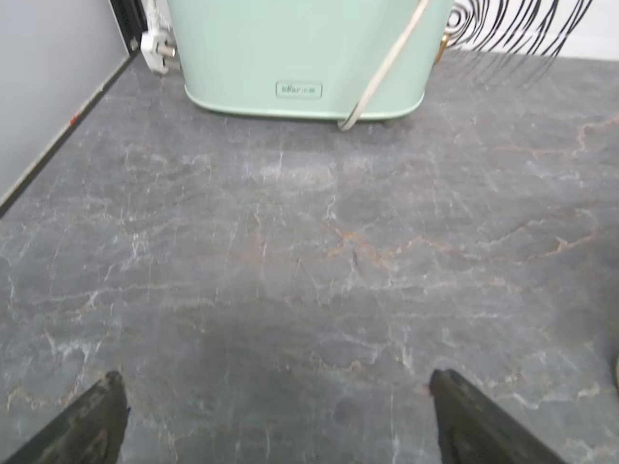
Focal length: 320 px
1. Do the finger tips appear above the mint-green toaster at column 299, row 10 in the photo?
No.
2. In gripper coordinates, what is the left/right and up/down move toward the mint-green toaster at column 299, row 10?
You'd move 0.6 inches right and 3.9 inches up.
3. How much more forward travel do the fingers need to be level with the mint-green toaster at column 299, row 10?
7.5 inches forward.
